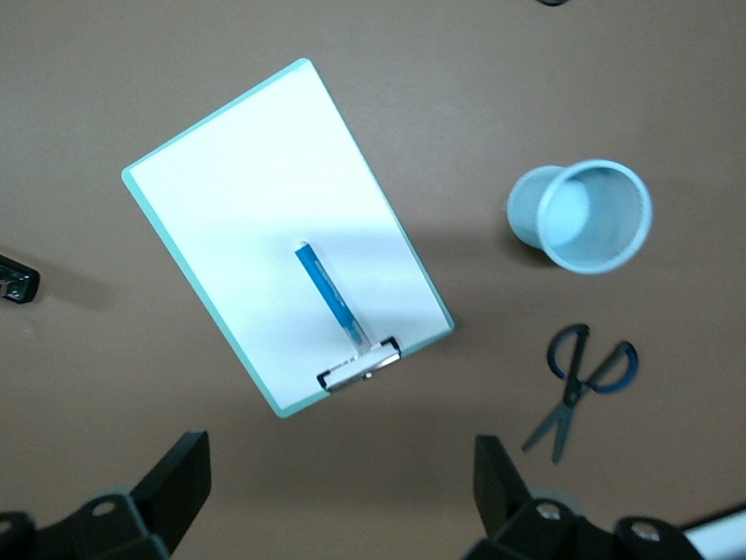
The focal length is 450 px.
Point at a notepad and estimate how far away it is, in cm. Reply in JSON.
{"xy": [271, 175], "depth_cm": 44.9}
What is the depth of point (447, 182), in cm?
44.8
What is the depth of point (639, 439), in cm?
50.3
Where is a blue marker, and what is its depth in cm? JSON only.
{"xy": [307, 257], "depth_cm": 45.1}
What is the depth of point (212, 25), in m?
0.422
